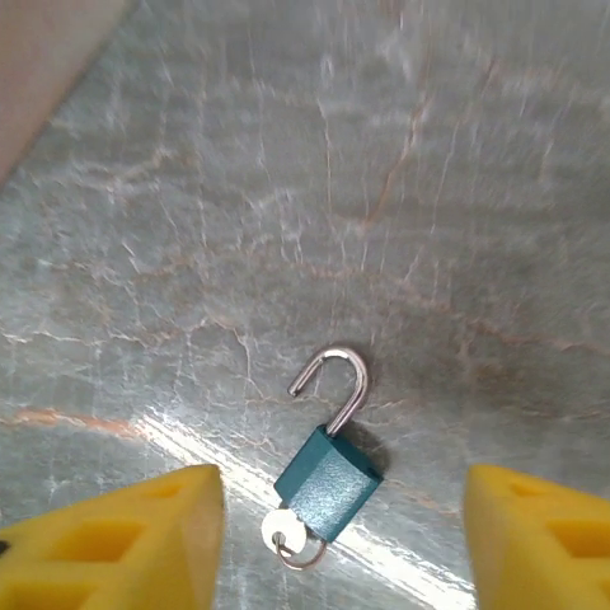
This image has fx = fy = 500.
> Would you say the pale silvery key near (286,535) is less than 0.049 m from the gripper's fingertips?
no
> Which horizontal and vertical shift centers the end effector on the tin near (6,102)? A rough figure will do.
left: 0.12 m and up: 0.06 m
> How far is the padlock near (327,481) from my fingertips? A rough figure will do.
0.05 m
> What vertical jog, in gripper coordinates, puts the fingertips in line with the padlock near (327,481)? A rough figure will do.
down: 0.04 m
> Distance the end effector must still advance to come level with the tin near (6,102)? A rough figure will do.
0.13 m
